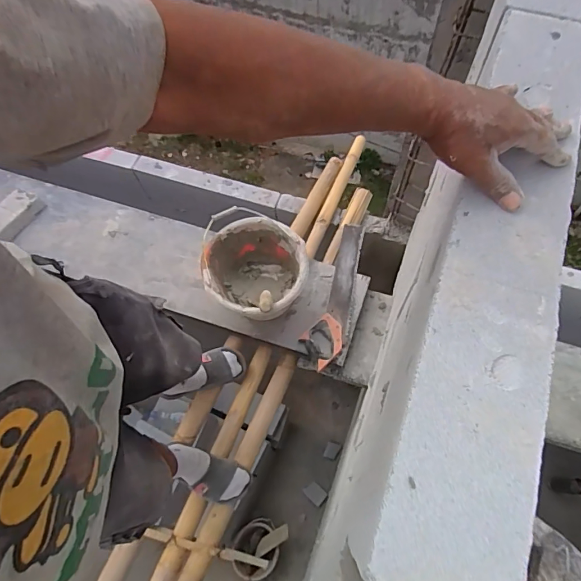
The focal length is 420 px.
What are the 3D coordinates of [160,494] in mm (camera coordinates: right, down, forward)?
(-223, 352, 756)

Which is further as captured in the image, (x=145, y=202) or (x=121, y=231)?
(x=145, y=202)

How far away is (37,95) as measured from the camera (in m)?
0.22

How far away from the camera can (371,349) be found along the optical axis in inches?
51.14

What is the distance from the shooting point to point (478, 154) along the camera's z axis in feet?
1.09

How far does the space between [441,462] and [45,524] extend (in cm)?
27.3

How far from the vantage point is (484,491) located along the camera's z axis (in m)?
0.28

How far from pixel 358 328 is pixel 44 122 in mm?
1183

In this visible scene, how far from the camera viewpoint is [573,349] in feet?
4.22

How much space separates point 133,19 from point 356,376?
3.749 ft

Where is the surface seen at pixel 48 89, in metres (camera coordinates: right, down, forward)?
(-0.121, -0.101, 0.220)

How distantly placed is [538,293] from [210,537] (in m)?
1.11

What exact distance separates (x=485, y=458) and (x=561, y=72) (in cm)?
40.6

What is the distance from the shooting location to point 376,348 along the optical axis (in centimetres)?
129.1

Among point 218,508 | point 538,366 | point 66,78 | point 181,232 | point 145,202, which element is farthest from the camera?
point 145,202

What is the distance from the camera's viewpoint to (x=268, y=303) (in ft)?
3.47

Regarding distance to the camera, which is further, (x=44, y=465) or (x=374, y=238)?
(x=374, y=238)

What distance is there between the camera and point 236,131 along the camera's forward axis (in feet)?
1.01

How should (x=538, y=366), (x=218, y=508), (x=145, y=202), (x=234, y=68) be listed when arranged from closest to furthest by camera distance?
(x=234, y=68) < (x=538, y=366) < (x=218, y=508) < (x=145, y=202)

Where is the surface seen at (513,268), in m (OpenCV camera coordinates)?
(0.189, -0.019, 0.344)

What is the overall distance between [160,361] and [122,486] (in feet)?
0.66

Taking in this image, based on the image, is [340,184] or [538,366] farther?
[340,184]

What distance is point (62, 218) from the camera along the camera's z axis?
1540 mm
